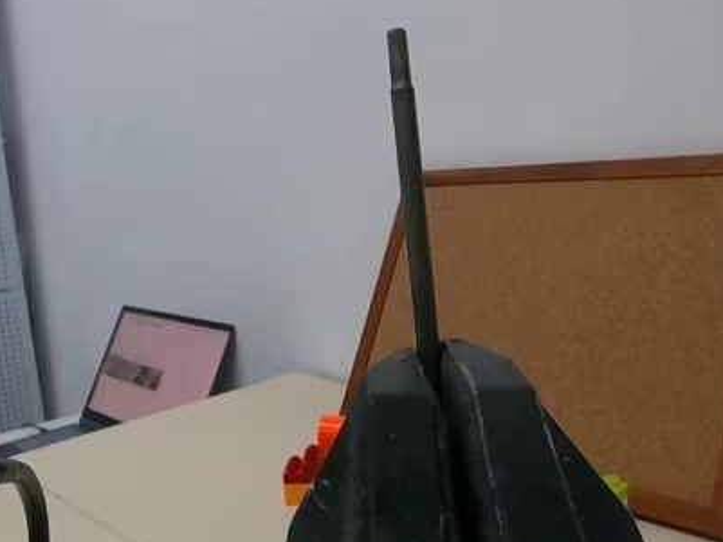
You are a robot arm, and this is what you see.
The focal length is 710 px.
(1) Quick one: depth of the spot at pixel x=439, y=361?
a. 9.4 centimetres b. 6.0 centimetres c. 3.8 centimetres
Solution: a
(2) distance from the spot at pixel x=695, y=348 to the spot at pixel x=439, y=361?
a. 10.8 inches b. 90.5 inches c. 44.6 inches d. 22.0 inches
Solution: d
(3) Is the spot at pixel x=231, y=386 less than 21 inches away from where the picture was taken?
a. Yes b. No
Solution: b
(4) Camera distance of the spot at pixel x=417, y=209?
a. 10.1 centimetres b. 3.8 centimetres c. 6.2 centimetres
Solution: a
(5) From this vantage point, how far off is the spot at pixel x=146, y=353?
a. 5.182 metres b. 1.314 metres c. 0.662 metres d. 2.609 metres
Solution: b
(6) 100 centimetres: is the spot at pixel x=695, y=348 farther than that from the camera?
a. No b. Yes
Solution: a
